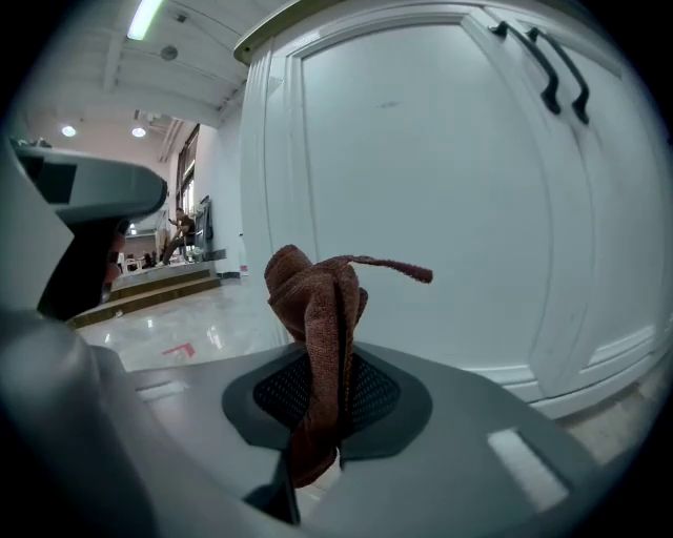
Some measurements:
Question: what is distance of the spot at pixel x=229, y=263 to the camera
Reply in plain English.
Answer: The spot at pixel x=229, y=263 appears at a camera distance of 7.0 ft.

Question: Checking: how far is the spot at pixel x=379, y=210 from my camera right now? Reply in plain English.
Answer: The camera sees the spot at pixel x=379, y=210 at a depth of 0.4 ft.

Question: Is the spot at pixel x=359, y=204 nearer to the point the photo was taken from than the spot at pixel x=202, y=262? Answer yes or no.
Answer: Yes.

Question: Can you tell me whether the spot at pixel x=204, y=148 or the spot at pixel x=236, y=236 is closer to the camera? Reply in plain English.
Answer: Of the spot at pixel x=204, y=148 and the spot at pixel x=236, y=236, the camera is closer to the spot at pixel x=236, y=236.

